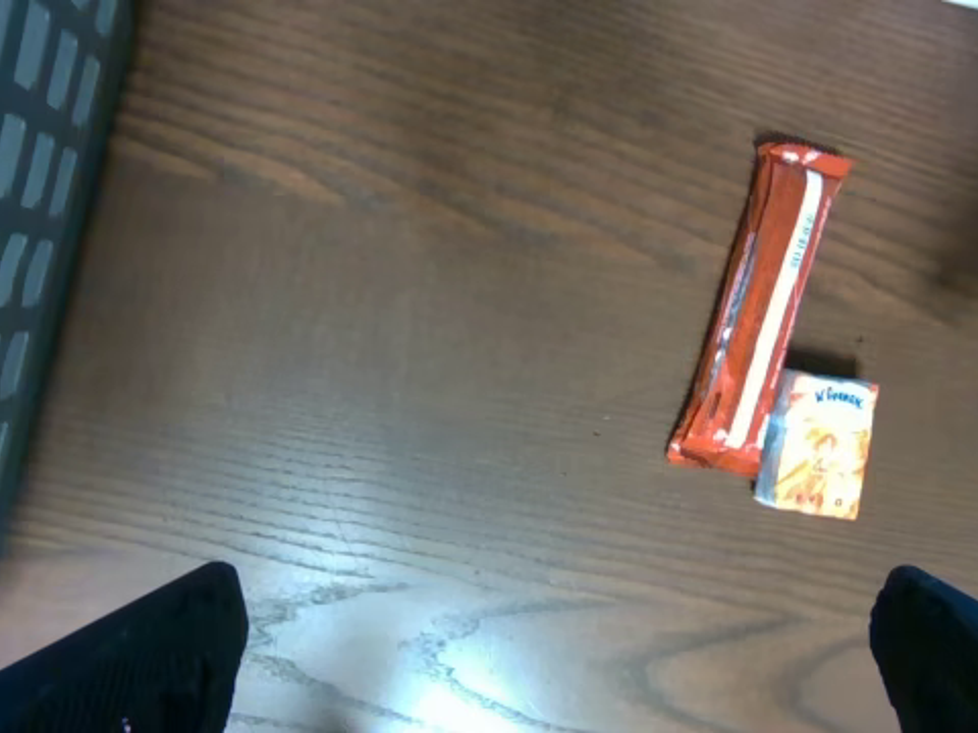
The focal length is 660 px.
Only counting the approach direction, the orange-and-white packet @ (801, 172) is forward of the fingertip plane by 28.5 cm.
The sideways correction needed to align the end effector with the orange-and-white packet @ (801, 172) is 13.0 cm right.
